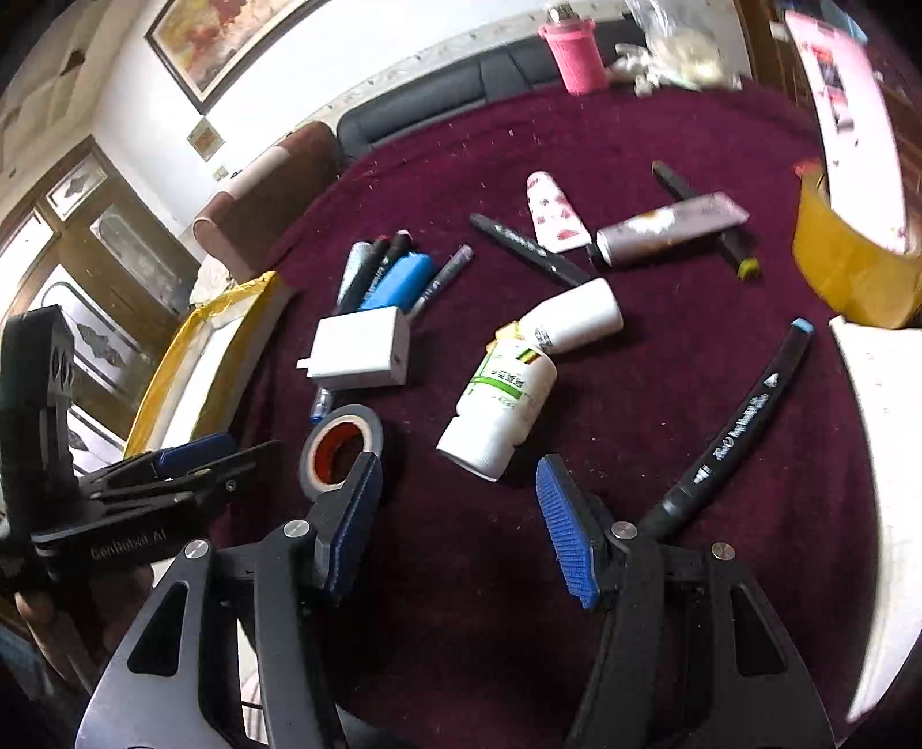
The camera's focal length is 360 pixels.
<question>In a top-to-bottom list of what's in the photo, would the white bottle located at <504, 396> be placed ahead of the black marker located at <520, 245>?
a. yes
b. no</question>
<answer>b</answer>
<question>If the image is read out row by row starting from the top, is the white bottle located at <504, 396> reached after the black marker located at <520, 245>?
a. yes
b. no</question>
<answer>a</answer>
